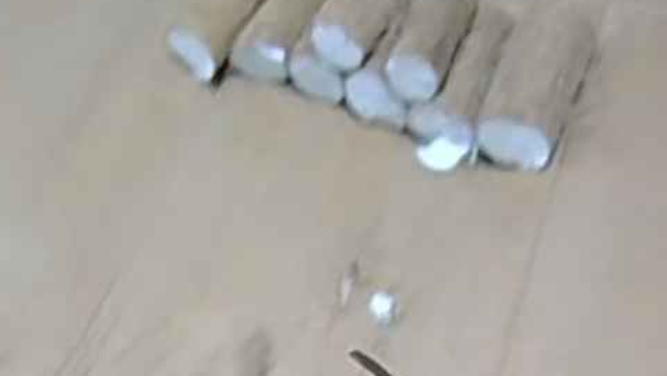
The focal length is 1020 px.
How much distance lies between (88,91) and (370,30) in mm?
206

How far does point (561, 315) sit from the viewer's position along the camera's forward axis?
572mm

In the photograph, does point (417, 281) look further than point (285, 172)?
No

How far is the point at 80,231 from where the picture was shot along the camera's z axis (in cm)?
66.0

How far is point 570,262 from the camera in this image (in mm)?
595

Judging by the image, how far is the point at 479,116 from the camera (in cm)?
64.4

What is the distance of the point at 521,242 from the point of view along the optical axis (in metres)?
0.612

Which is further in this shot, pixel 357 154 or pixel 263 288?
pixel 357 154

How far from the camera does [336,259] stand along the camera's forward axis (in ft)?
2.077

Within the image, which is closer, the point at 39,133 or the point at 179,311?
the point at 179,311

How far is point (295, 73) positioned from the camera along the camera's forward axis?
707mm

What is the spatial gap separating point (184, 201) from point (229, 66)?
112mm

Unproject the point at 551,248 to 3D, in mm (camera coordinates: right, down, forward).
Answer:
(130, 36, 602)

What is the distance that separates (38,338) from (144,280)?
0.234 ft

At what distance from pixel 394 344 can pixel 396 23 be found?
0.714ft

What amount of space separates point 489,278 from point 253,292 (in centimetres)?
14.4

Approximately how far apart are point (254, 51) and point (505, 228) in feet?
0.718

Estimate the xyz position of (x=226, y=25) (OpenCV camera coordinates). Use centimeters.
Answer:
(-7.3, -11.1, 72.0)

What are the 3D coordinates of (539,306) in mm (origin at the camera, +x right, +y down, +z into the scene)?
(118, 68, 576)

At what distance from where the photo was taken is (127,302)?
625 millimetres

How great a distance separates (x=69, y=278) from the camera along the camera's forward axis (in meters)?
0.635
